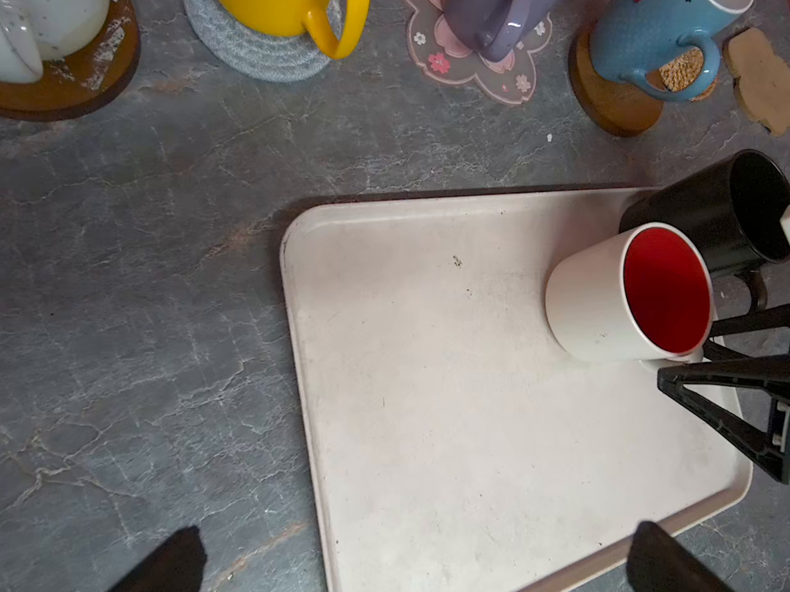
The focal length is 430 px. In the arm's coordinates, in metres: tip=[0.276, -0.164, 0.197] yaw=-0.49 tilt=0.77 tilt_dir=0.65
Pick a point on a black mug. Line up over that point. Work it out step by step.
Black mug: pixel (718, 214)
Going straight down, the gripper lands at: (302, 455)
Gap right in the picture ~ 0.270 m
Gap up in the picture ~ 0.151 m
Picture right, in the arm's axes = (cos(yaw), sin(yaw)) = (cos(-0.49), sin(-0.49)) = (0.882, -0.471)
Picture up, in the arm's axes = (-sin(yaw), cos(yaw)) = (0.471, 0.882)
Move = gap right * picture right + gap up * picture up = 0.270 * (0.882, -0.471) + 0.151 * (0.471, 0.882) = (0.309, 0.006) m
Target = tip + move = (0.276, -0.164) + (0.309, 0.006) = (0.585, -0.158) m
Length of the move = sqrt(0.309**2 + 0.006**2) = 0.309 m
Lined up to begin with (within 0.02 m)? 0.309 >= 0.02, so no
